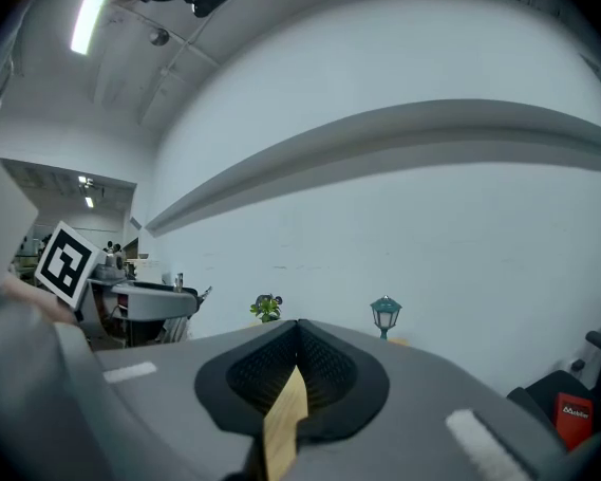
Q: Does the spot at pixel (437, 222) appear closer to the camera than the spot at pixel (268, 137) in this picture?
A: yep
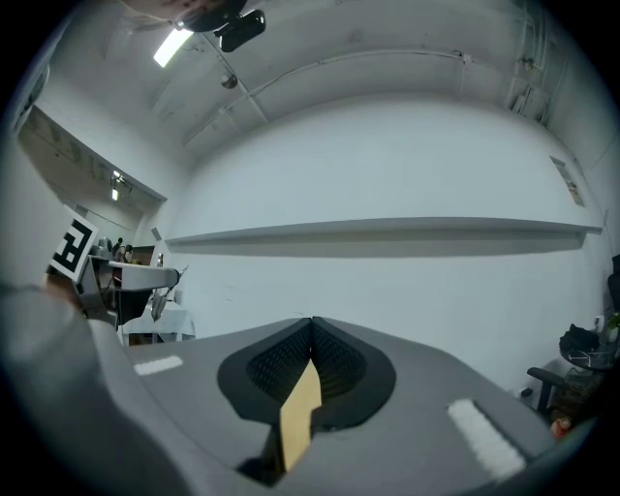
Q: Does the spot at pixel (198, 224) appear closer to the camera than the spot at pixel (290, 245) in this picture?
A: nope
